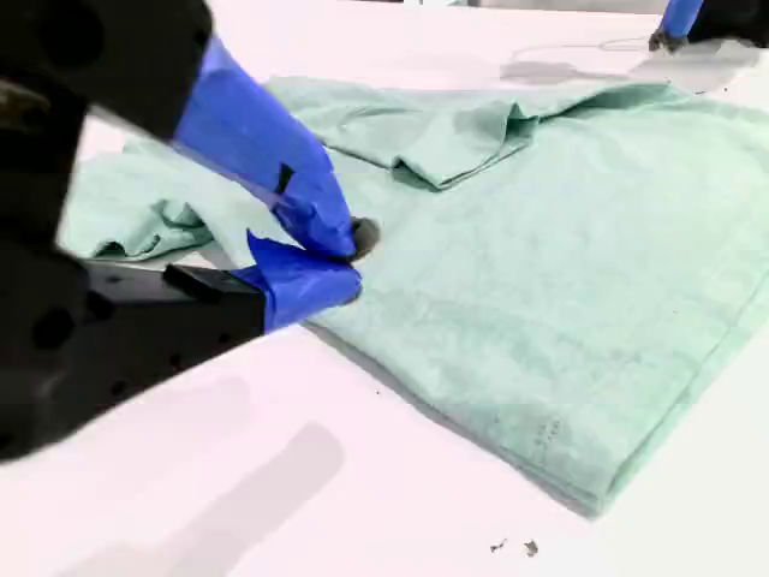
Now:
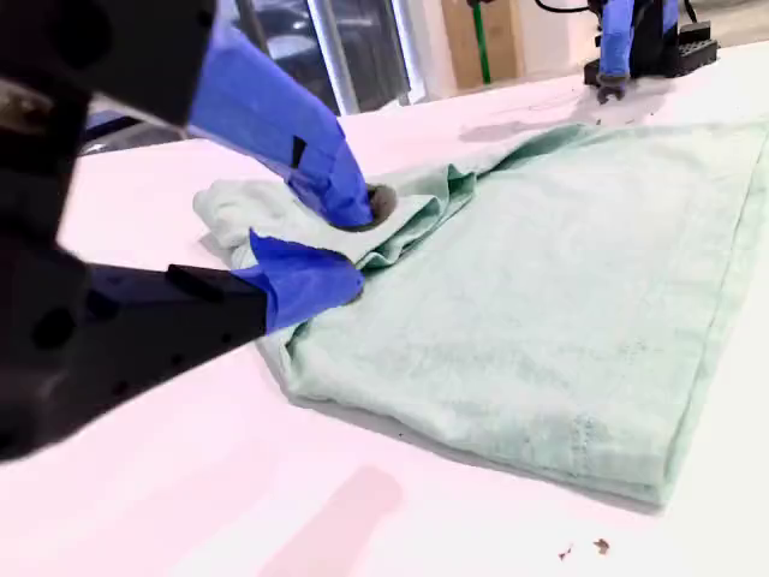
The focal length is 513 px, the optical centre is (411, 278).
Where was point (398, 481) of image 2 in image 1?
[372, 422]
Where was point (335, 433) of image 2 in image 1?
[326, 360]
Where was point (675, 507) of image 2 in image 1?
[608, 517]
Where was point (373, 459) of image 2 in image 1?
[354, 395]
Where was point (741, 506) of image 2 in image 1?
[666, 532]
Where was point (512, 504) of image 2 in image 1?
[467, 473]
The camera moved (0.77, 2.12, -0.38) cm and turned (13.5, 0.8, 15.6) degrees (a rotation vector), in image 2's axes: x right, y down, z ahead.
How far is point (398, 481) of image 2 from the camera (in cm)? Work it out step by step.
In image 1: (372, 422)
Lens distortion: too large to triangulate
Depth ~ 13.7 cm
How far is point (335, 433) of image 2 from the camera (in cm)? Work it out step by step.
In image 1: (326, 360)
Lens distortion: too large to triangulate
Depth ~ 15.8 cm
